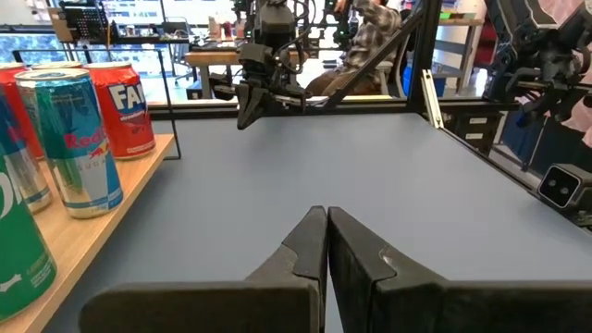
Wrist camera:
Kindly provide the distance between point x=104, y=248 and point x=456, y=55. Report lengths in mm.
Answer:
3896 mm.
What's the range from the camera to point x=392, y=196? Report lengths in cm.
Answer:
42.4 cm.
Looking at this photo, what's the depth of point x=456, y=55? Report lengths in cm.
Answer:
336.6 cm.
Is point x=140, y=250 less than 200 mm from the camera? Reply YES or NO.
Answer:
NO.
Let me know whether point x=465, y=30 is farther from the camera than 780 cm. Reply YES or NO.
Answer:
NO.
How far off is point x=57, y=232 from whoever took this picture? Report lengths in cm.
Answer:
26.6 cm.
